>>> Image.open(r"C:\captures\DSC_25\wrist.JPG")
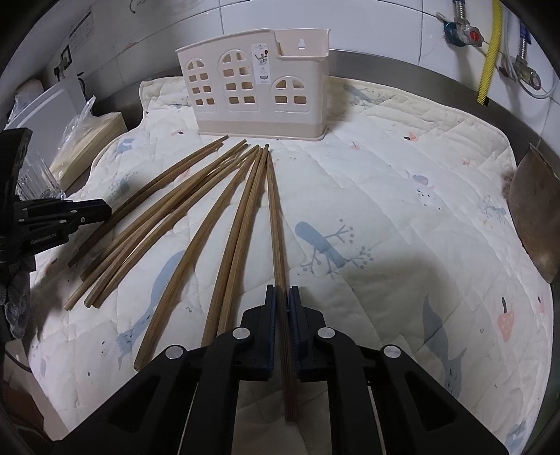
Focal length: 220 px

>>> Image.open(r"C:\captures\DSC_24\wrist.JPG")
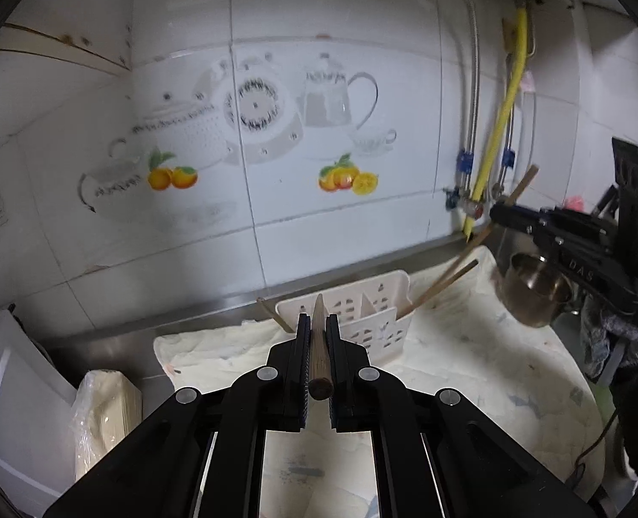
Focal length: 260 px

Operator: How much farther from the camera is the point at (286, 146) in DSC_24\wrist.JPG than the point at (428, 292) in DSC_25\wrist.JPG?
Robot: 19.6 centimetres.
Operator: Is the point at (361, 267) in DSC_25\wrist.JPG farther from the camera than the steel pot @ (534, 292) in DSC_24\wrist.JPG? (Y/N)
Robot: N.
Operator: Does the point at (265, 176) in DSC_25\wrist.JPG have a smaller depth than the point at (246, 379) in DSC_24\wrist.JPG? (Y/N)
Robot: N.
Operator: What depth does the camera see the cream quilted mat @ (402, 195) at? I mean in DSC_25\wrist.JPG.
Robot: 17.6 centimetres.
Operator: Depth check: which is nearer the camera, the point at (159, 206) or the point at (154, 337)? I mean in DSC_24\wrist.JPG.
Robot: The point at (159, 206).
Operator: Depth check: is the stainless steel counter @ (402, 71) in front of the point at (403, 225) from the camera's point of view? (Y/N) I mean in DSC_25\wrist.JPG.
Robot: N.
